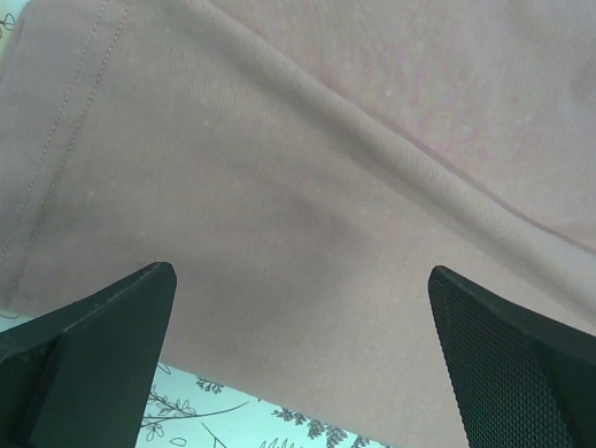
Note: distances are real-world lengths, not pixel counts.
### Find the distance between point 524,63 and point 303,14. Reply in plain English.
roughly 9.5cm

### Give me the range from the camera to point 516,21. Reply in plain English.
17.8cm.

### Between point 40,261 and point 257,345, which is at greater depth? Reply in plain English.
Point 257,345 is further away.

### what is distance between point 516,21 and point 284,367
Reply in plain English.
About 17.4cm, straight-line.

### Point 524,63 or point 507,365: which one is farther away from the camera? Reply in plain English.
I'd go with point 524,63.

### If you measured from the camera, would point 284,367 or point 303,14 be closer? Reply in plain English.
Point 303,14 is nearer the lens.

